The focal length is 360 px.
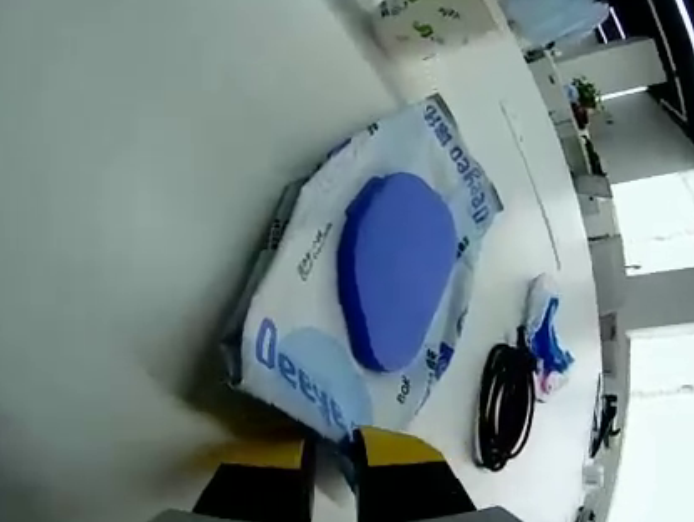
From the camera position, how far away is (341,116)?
0.17 metres

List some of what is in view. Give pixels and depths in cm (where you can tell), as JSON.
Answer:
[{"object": "cable", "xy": [507, 402]}, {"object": "white counter", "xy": [40, 176], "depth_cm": 7.2}]

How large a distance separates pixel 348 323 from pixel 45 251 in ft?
0.38

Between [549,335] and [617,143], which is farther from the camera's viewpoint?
[617,143]

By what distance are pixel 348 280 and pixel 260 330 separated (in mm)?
47

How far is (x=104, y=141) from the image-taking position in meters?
0.09

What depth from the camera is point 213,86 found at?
0.12 metres

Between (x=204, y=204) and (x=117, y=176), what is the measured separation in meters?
0.03

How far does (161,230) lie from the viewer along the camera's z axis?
0.328 feet

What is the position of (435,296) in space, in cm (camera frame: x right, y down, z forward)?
(4.6, 1.9, 18.0)

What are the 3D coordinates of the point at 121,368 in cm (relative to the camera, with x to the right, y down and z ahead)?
(-6.6, 3.1, 8.4)

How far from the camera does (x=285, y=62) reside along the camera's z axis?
0.480 feet

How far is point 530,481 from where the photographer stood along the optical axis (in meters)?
0.34

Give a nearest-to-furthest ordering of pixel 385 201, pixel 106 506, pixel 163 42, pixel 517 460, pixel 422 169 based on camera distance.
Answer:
pixel 106 506 < pixel 163 42 < pixel 385 201 < pixel 422 169 < pixel 517 460

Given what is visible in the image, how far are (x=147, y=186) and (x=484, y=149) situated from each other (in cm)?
30.5

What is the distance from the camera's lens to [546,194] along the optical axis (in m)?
0.51

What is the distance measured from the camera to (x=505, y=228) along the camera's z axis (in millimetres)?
320

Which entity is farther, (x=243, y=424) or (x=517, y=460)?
(x=517, y=460)
